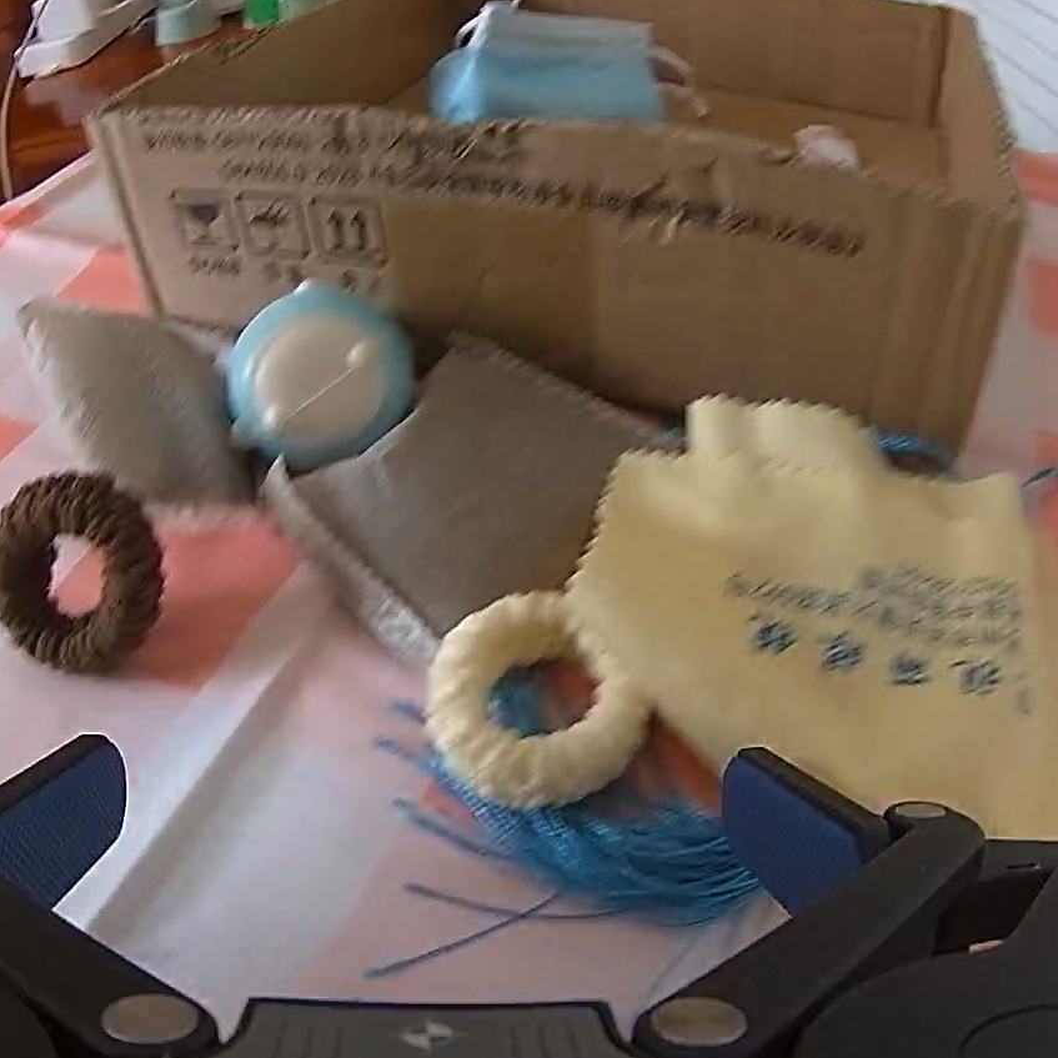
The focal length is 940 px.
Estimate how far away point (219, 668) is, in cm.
19.4
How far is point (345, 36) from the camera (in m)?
0.341
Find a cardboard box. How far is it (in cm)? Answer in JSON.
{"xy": [585, 266], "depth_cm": 21.1}
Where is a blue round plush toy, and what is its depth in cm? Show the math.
Pixel: (319, 394)
Edge pixels: (251, 445), (382, 314)
Span in the image = sqrt((382 - 251)^2 + (445 - 314)^2) = 185 px
Physical span: about 4.3 cm
Depth = focal length * physical span / span in the image = 940 * 4.3 / 185 = 21.8 cm
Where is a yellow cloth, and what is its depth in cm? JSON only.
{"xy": [847, 603], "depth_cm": 16.6}
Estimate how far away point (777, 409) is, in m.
0.190
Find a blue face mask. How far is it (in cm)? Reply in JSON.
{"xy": [543, 75], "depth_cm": 29.1}
